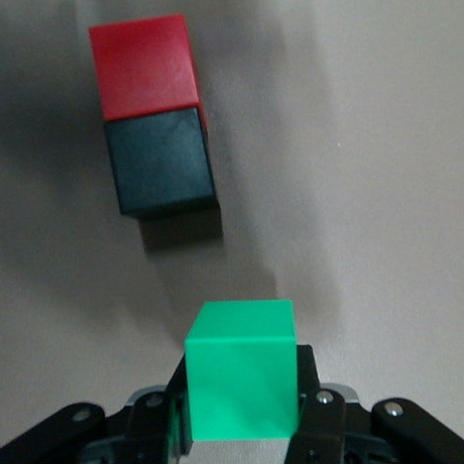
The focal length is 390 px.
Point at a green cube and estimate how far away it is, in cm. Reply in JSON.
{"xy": [242, 342], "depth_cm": 12.3}
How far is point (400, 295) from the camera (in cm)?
18.6
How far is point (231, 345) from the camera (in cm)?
12.3
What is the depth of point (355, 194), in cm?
18.5
